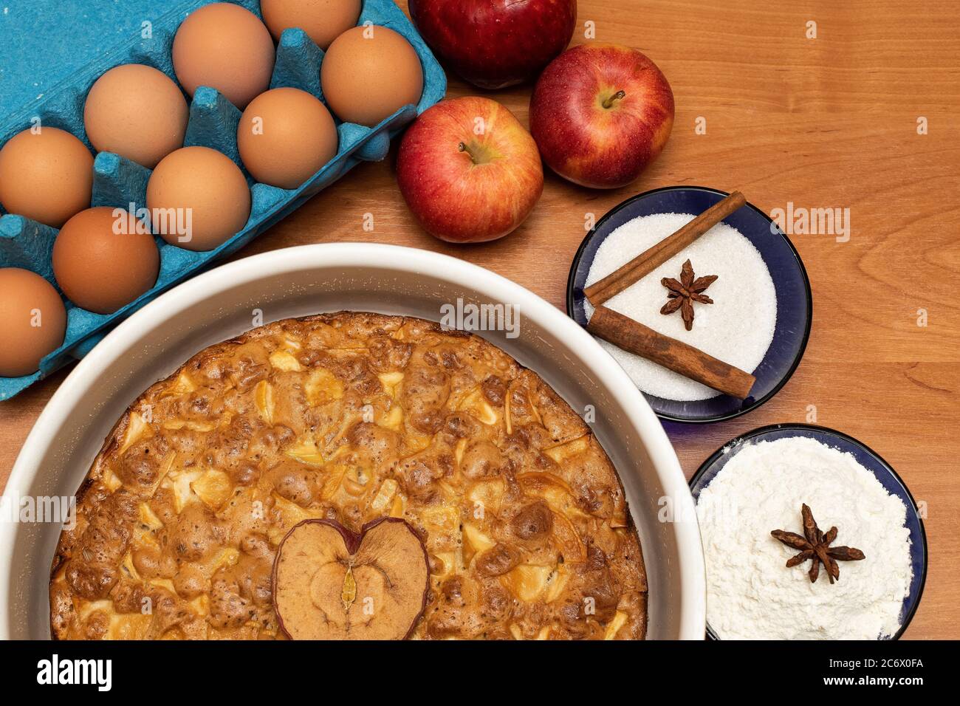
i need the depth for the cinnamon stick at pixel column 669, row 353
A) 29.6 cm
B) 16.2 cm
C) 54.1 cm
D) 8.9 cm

C) 54.1 cm

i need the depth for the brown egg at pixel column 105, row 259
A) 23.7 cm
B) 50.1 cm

B) 50.1 cm

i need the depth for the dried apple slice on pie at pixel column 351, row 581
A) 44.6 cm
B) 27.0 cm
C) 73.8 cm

A) 44.6 cm

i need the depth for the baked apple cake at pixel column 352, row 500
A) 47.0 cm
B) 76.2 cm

A) 47.0 cm

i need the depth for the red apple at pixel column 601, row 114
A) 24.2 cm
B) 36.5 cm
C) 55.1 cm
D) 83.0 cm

C) 55.1 cm

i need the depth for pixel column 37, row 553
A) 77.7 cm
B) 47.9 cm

B) 47.9 cm

